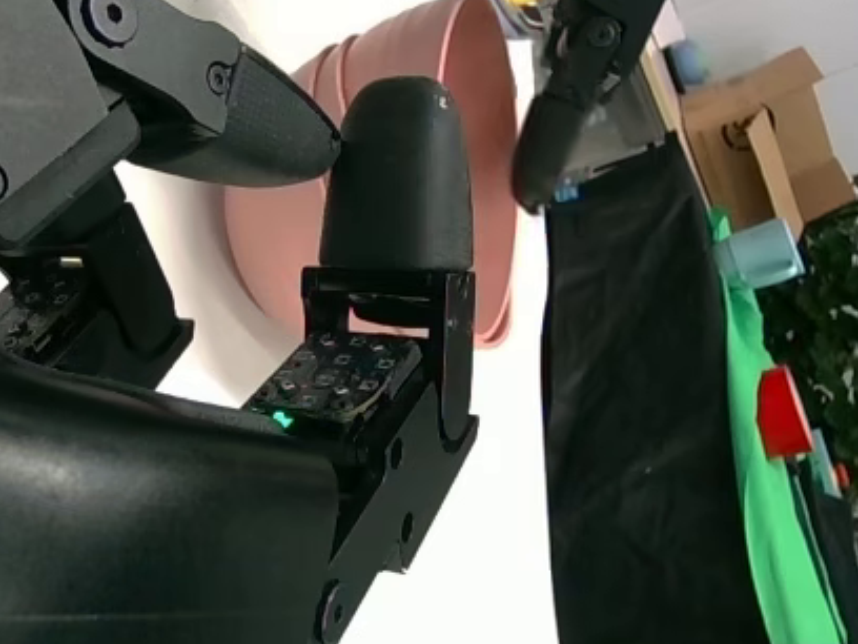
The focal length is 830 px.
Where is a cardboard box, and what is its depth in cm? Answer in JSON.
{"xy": [758, 139], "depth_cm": 183.4}
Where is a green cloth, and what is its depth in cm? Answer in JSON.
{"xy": [800, 613], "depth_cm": 77.2}
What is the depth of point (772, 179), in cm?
186.8
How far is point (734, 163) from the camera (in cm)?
189.6
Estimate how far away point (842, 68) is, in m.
2.099
